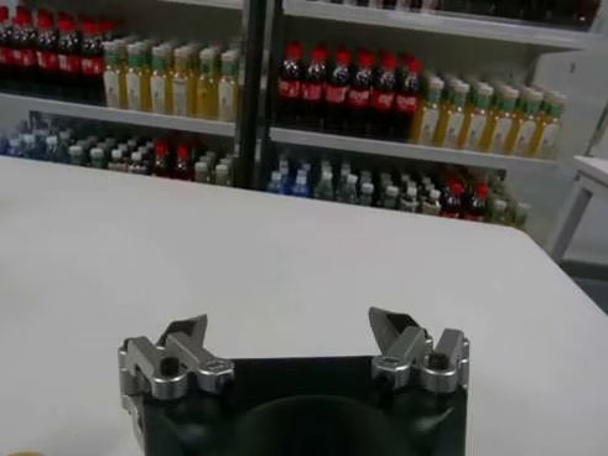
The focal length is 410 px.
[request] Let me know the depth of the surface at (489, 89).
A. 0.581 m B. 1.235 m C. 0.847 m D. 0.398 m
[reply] B. 1.235 m
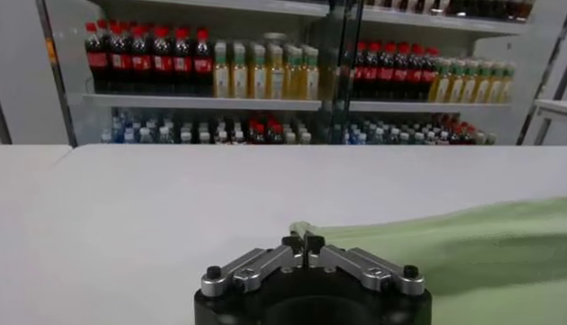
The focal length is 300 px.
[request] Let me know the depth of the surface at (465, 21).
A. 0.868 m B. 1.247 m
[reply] B. 1.247 m
